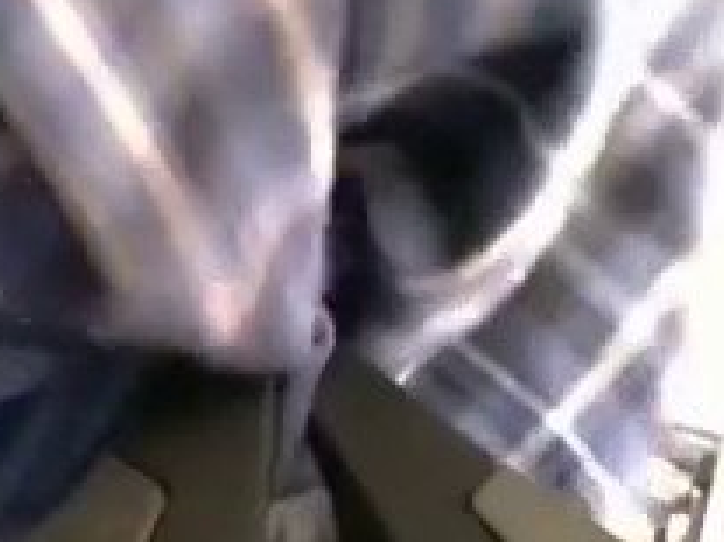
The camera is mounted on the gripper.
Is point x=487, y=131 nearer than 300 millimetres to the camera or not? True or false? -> True.
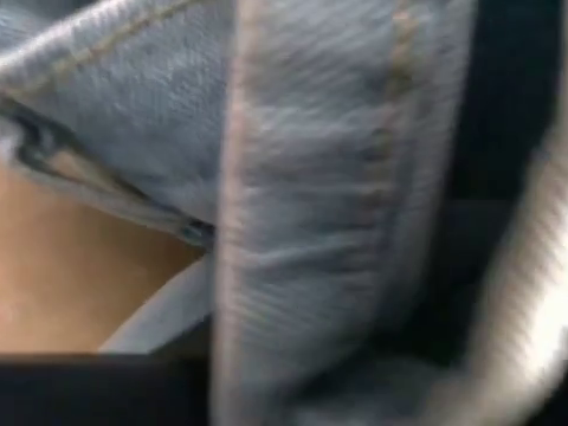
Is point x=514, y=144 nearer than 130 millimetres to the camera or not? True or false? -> True.
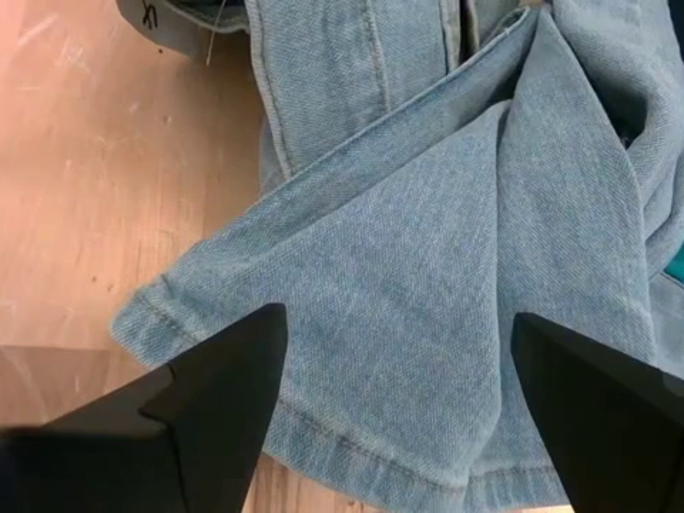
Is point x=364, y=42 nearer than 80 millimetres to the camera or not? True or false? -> False.
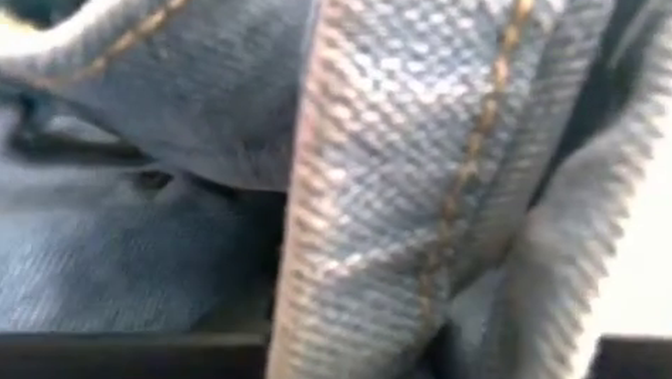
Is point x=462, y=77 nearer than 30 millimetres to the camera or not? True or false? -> False.
